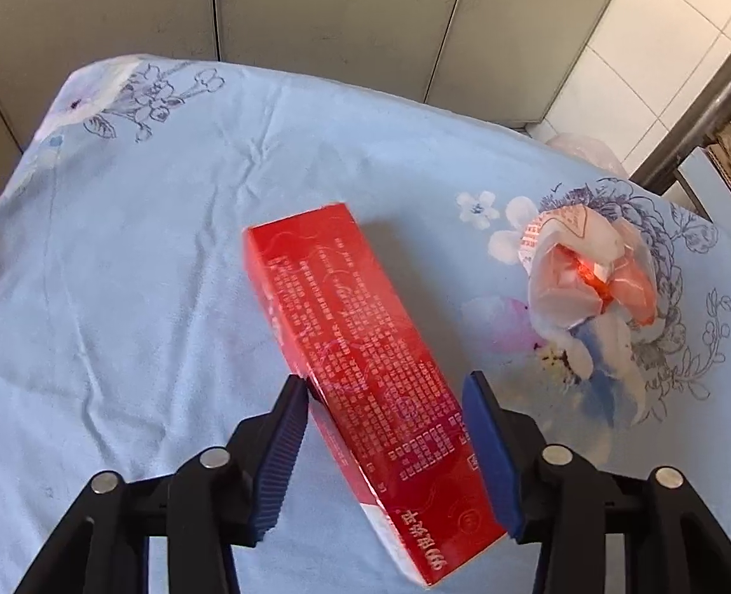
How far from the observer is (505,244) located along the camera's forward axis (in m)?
0.180

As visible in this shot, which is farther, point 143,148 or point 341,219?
point 143,148

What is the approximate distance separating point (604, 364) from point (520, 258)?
6.7cm

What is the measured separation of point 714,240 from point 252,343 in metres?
0.293

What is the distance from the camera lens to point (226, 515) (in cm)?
6.5

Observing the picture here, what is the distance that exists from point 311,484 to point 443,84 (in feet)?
2.526

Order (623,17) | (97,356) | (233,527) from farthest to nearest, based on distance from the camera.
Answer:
(623,17)
(97,356)
(233,527)

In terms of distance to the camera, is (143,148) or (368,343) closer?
(368,343)

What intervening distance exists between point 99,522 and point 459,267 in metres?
0.161

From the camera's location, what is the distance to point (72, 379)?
12.5 cm

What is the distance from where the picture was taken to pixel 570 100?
0.762 m

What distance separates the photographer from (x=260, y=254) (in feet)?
0.435

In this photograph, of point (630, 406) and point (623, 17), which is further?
point (623, 17)

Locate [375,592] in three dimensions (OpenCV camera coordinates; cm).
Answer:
(0.2, 10.6, 11.1)

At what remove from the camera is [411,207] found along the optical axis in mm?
180

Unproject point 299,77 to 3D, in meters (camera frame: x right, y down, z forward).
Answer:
(-0.038, -0.120, 0.190)

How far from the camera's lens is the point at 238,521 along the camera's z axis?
0.064 metres

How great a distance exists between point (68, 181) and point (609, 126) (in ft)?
3.070

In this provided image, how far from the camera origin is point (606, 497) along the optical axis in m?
0.062

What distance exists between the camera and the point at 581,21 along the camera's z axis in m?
0.579

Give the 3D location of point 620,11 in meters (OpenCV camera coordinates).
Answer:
(0.521, -0.592, 0.518)

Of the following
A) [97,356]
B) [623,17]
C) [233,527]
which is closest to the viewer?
[233,527]

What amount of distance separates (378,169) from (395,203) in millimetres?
21
